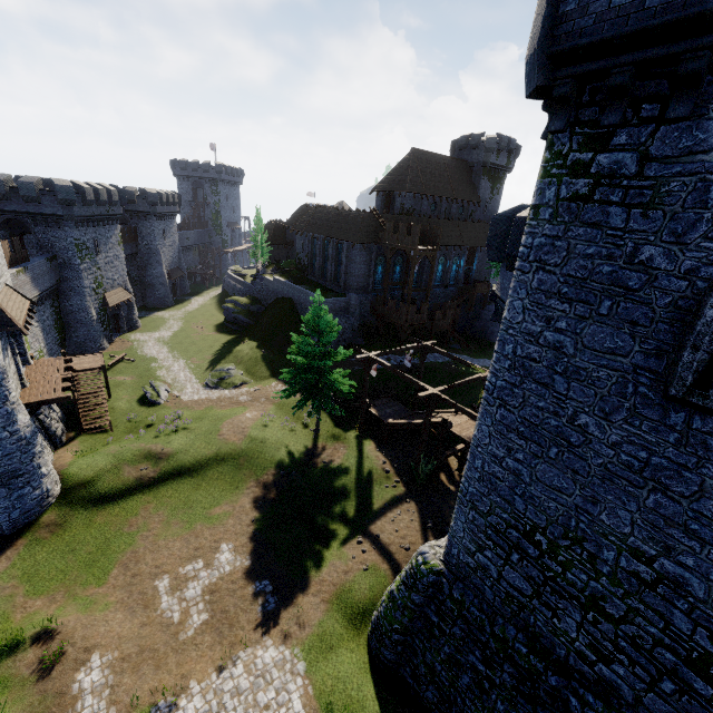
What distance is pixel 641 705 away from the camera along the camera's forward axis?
7.94m

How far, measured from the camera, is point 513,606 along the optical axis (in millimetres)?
10312

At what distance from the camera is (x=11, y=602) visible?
15.4 m

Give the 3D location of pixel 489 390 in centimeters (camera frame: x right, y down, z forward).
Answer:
(369, 94, 988)

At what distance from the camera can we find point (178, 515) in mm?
20609

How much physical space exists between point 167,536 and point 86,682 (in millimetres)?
6840

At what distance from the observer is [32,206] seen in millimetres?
33688

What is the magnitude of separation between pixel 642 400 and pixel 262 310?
160 ft

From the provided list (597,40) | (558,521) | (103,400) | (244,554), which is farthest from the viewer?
(103,400)

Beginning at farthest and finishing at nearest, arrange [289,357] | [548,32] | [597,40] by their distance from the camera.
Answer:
1. [289,357]
2. [548,32]
3. [597,40]

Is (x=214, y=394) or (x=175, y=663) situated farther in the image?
(x=214, y=394)

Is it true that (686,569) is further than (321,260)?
No

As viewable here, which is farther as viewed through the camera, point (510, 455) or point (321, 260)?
point (321, 260)

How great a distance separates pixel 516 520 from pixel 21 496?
23.3 m

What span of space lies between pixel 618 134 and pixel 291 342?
37.1 m

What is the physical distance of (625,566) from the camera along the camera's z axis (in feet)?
25.4

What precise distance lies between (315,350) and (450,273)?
33851 millimetres

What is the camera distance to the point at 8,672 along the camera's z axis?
41.7ft

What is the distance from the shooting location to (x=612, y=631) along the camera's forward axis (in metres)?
8.18

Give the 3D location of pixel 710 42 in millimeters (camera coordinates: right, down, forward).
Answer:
(5244, -4649, 5285)

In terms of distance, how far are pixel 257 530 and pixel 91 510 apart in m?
9.37

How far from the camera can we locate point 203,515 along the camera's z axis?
20.7 m

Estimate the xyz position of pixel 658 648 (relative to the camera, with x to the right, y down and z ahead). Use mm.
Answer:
(6340, 6130, 7473)
